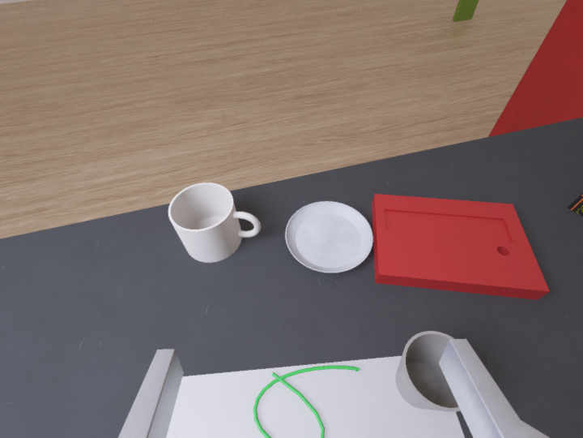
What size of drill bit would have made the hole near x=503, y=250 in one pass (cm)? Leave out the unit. 1.6
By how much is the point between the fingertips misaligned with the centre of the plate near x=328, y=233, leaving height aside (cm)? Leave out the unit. 24.8
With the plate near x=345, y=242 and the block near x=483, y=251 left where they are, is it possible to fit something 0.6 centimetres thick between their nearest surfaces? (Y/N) N
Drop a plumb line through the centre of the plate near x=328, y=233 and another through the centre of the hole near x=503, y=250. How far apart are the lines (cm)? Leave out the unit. 24.8
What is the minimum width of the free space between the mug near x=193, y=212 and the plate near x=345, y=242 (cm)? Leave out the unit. 4.1
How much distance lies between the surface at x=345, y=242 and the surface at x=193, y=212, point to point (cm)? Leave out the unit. 24.7
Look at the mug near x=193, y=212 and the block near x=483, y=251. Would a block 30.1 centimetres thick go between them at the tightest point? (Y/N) N
